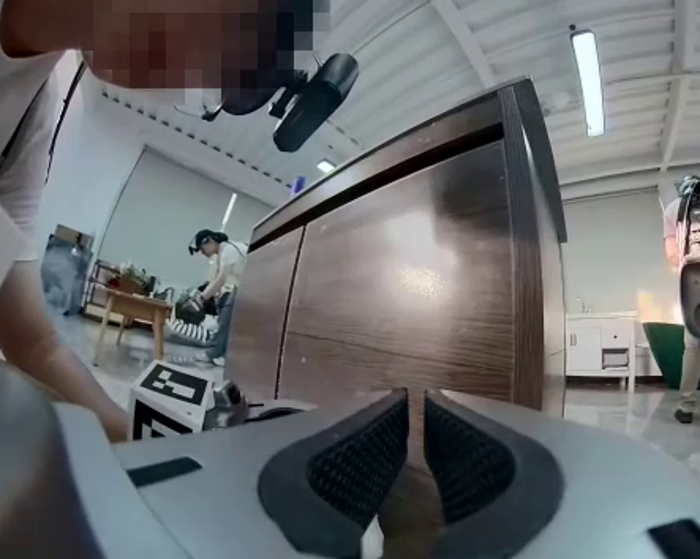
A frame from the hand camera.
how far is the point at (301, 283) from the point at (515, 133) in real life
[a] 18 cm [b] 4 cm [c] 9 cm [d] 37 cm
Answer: [d] 37 cm
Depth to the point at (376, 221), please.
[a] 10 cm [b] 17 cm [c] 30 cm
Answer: [c] 30 cm
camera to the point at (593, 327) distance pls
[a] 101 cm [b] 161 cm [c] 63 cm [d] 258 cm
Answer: [b] 161 cm
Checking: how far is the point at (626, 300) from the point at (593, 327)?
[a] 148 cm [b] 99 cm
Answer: [b] 99 cm
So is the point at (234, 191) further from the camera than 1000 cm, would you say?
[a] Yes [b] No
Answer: [b] No
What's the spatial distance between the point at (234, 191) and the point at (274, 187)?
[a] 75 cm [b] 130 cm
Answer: [a] 75 cm
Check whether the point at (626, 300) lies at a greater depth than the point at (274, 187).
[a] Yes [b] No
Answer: [b] No
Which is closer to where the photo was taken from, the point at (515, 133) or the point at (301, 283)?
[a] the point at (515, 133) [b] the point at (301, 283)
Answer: [a] the point at (515, 133)
